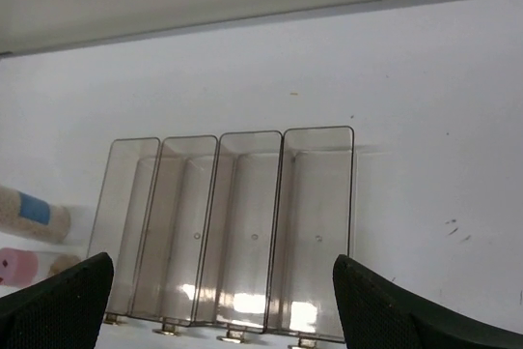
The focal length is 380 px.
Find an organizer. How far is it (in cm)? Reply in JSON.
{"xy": [224, 234], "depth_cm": 48.9}
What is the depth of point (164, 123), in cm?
57.1
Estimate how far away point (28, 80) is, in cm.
71.1
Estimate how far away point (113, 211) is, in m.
0.557
